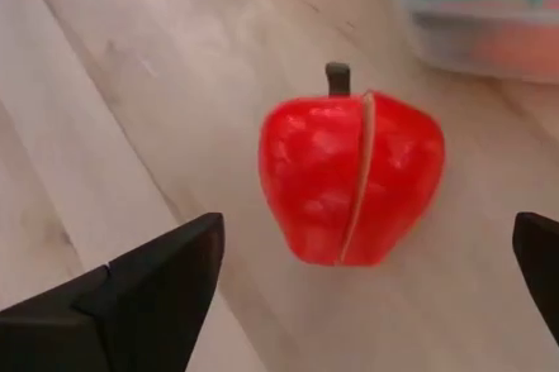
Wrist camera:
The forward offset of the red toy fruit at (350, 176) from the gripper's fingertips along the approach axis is 0.8 cm.
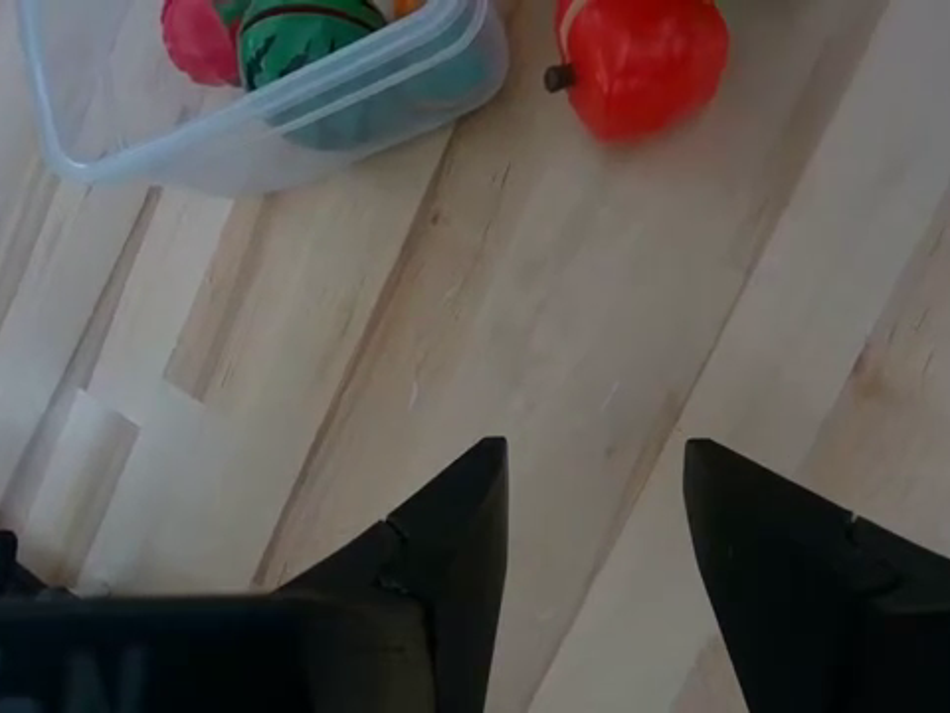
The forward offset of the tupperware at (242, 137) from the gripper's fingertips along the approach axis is 14.3 cm.
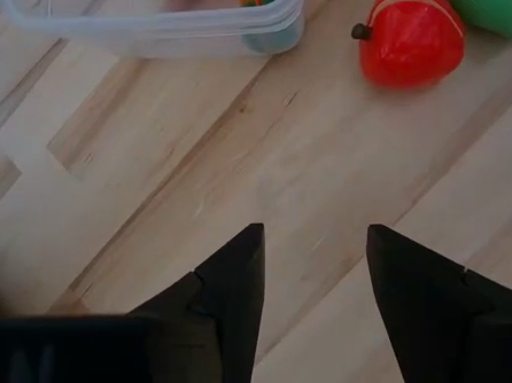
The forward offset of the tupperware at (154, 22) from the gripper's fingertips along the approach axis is 10.9 cm.
